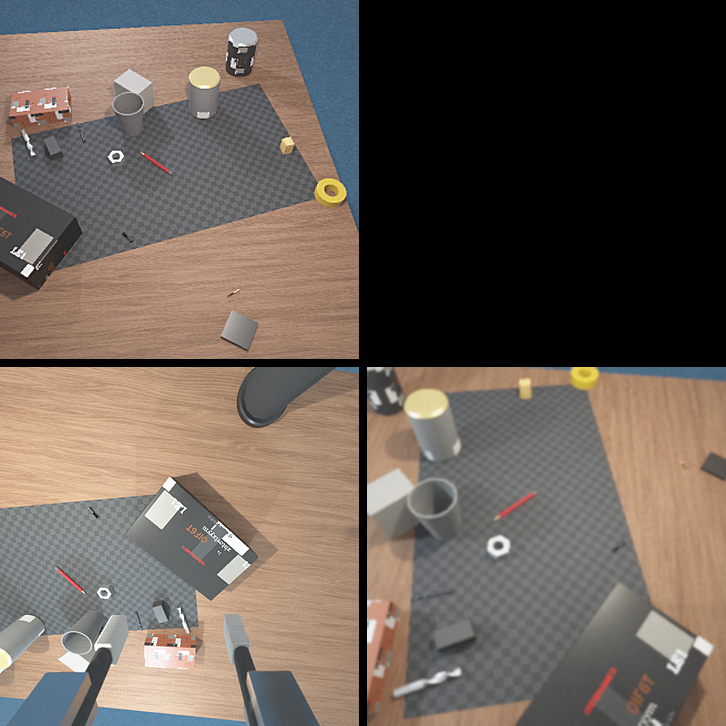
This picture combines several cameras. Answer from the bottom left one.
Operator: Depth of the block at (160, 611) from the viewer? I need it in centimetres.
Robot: Somewhere near 47.8 cm.
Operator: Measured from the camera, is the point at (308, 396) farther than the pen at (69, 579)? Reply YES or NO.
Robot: NO.
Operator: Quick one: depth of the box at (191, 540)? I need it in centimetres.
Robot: I'd say 35.4 cm.
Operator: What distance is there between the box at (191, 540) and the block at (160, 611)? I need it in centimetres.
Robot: I'd say 23.1 cm.
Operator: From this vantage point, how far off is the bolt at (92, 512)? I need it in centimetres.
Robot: 41.9 cm.
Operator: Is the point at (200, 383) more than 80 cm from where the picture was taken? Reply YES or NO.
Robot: NO.
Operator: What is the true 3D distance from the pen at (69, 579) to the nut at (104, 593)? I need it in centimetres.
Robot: It comes to 9.5 cm.
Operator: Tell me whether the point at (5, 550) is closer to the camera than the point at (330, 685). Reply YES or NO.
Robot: YES.
